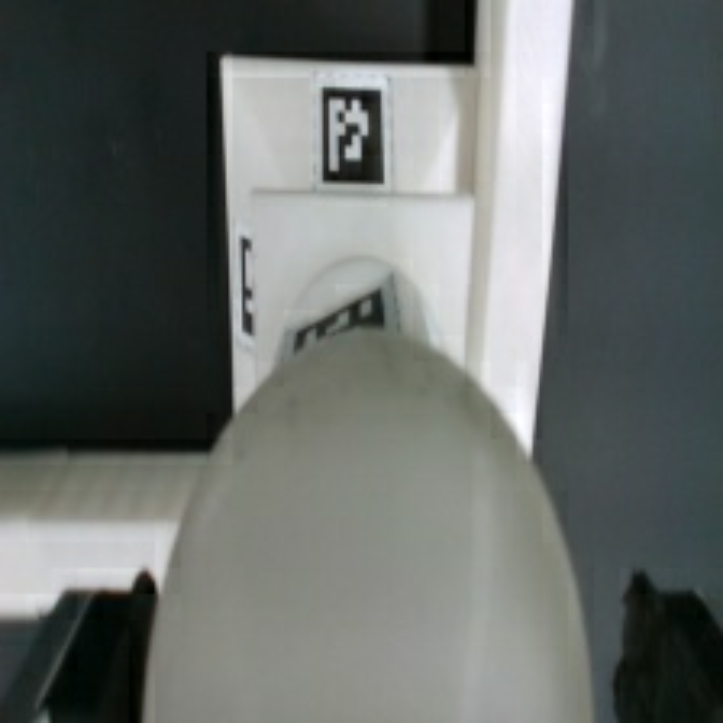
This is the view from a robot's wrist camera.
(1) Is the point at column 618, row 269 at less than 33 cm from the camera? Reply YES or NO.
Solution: YES
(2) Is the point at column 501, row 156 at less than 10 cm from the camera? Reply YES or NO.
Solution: NO
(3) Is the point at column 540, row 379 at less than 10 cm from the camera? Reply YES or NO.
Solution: NO
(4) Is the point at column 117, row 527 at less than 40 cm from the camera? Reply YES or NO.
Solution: YES
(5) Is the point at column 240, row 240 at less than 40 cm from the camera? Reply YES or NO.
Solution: YES
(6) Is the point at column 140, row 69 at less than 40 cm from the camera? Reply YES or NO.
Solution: YES
